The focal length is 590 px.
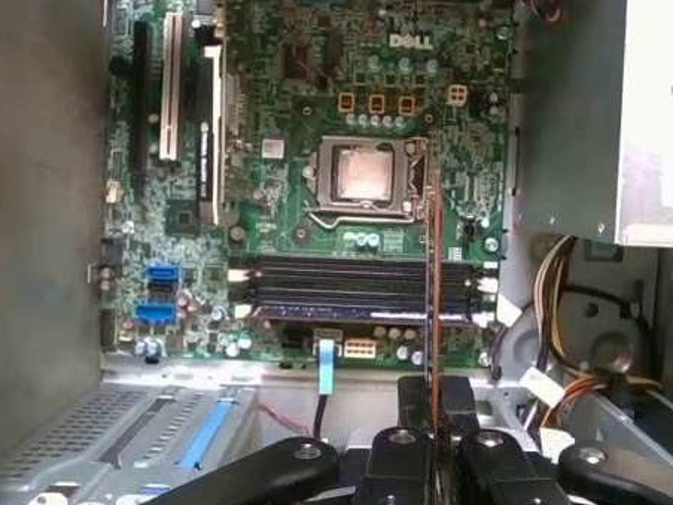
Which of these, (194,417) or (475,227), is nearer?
(194,417)

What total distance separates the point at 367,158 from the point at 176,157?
113mm

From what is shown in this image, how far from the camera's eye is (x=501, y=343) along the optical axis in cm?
36.7

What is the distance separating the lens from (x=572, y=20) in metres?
0.270

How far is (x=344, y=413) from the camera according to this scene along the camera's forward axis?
39.5 centimetres

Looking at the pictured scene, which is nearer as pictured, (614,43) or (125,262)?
(614,43)

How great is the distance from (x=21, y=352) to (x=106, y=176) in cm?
11.9

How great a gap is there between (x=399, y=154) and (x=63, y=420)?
23.6 centimetres

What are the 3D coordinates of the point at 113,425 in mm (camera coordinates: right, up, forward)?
(-115, -90, 321)

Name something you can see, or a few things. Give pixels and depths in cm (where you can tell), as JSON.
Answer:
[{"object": "motherboard", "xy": [280, 175], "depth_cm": 36.5}, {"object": "processor", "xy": [359, 173], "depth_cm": 35.7}, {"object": "cables", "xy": [556, 277]}]

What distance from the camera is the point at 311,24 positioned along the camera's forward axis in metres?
0.356

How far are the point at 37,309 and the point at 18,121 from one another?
93mm

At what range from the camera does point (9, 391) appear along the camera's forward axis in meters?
0.288

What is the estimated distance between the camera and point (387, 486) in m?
0.098

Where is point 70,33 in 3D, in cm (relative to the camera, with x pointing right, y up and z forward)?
(-14.3, 11.8, 32.1)

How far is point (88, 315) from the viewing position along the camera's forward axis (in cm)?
36.2

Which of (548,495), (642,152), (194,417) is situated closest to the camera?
(548,495)

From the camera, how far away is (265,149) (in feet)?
1.193
